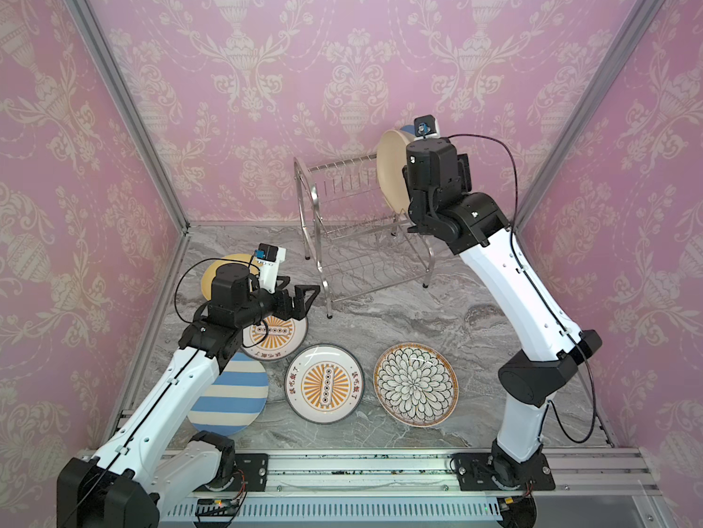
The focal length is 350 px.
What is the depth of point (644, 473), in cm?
76.5
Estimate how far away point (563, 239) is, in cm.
104.1
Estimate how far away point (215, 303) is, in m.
0.59
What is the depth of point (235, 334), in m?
0.58
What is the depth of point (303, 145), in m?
1.03
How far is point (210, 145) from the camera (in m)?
1.04
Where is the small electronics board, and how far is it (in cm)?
(205, 506), 74.6 cm
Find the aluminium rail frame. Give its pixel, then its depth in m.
(294, 486), 0.743 m
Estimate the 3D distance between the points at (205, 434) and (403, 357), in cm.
49.6
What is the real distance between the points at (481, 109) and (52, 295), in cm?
110.7
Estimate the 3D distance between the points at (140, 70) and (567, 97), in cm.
110.0
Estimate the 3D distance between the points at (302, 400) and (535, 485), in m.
0.53
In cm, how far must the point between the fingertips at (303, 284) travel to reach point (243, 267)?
18.6
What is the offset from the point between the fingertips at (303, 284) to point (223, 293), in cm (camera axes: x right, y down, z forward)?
-11.5, -0.1, -19.9
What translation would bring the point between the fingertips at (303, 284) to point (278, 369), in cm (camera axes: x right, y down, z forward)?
-7.4, 23.0, 13.1
